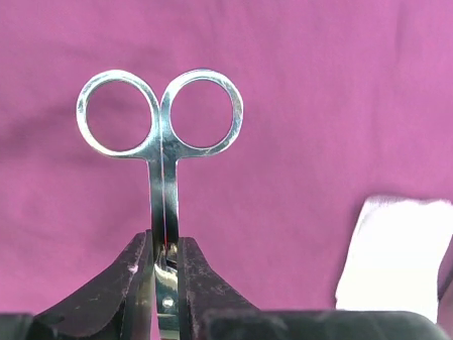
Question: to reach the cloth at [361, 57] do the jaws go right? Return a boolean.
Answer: true

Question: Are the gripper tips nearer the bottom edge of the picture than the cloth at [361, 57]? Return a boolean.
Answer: true

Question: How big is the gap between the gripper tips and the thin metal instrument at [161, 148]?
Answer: approx. 39 mm

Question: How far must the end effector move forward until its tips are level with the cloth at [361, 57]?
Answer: approx. 71 mm

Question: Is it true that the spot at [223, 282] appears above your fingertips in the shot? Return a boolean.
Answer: false

